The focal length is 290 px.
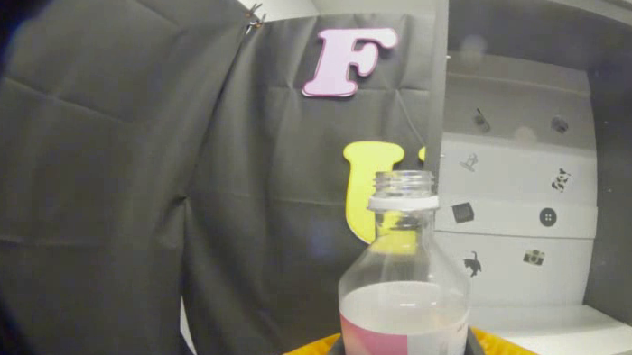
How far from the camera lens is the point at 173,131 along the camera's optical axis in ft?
2.753

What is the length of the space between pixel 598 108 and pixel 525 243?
40.1 centimetres

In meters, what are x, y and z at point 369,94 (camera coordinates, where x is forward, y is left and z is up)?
(0.848, -0.154, 0.294)

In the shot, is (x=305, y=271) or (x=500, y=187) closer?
(x=500, y=187)

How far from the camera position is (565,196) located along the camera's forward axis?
419mm

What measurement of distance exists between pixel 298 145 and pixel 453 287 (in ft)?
2.562

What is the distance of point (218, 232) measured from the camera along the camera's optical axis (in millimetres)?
853

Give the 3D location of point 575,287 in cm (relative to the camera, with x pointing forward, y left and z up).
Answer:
(36.9, -51.1, -26.5)

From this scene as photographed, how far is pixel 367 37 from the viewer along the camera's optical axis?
909 millimetres

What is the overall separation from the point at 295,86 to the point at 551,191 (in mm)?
826

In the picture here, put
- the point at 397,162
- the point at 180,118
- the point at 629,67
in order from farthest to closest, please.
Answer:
the point at 180,118, the point at 397,162, the point at 629,67

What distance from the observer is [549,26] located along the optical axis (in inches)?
12.65

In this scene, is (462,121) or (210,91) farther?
(210,91)

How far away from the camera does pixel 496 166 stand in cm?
49.4

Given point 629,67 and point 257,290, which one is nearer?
point 629,67

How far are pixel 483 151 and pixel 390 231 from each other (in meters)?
0.509

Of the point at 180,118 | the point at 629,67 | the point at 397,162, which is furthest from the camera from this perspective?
the point at 180,118

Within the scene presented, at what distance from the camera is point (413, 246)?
0.108m

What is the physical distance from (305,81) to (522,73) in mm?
661

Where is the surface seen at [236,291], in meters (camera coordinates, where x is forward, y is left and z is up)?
(0.812, 0.270, -0.384)

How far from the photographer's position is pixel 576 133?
0.431 m

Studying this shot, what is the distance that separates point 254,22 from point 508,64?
3.401 feet

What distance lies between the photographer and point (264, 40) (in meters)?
1.026
